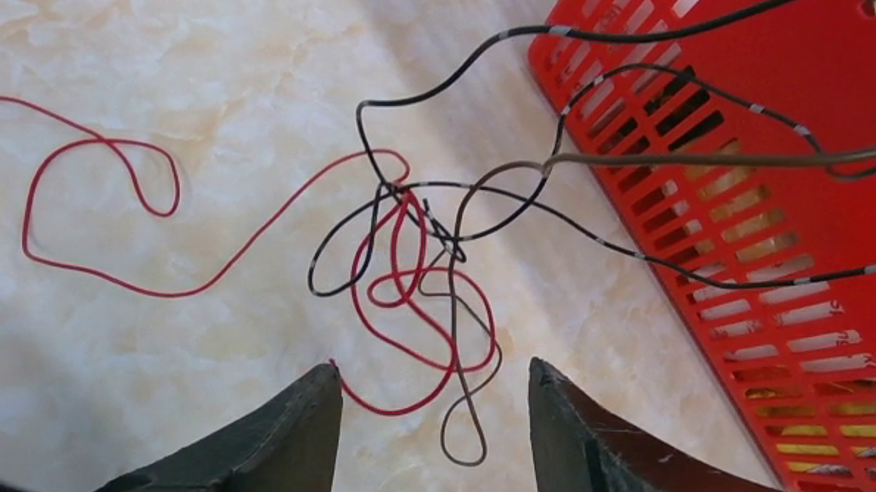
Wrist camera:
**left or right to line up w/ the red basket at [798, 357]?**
Right.

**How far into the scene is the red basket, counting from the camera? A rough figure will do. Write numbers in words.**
Thirty-four centimetres.

